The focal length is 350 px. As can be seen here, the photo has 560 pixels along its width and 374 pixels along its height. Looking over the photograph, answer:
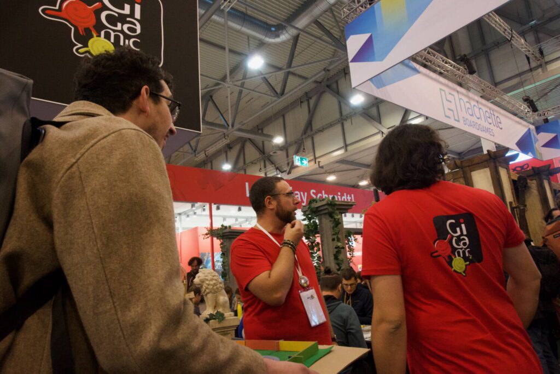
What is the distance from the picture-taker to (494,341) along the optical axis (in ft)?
3.67

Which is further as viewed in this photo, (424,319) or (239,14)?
(239,14)

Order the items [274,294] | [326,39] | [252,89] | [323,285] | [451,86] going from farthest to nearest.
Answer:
[252,89]
[326,39]
[451,86]
[323,285]
[274,294]

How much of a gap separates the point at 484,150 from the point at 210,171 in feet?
20.2

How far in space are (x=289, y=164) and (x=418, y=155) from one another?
12909 millimetres

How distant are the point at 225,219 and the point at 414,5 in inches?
563

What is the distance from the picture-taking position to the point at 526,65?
962 cm

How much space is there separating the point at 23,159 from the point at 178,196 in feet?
24.5

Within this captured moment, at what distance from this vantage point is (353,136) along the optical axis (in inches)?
489

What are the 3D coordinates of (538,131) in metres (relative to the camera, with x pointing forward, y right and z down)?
(7.39, 5.43, -1.16)

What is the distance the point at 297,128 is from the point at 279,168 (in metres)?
1.84

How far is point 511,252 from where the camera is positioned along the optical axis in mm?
1350

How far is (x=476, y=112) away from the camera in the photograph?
454cm

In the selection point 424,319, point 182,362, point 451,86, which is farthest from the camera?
point 451,86

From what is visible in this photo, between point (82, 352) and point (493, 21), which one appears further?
point (493, 21)

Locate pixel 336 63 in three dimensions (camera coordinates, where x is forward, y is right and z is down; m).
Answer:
(10.43, 1.66, -3.65)

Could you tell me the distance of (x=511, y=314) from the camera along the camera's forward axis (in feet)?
3.92

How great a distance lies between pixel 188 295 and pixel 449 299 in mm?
3802

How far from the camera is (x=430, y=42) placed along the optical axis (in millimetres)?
2570

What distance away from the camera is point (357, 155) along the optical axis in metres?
13.2

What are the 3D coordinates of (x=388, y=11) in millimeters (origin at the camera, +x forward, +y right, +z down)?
(2904, 893, -1446)

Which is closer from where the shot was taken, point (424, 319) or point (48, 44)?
point (424, 319)

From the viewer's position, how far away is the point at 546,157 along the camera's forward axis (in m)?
6.84
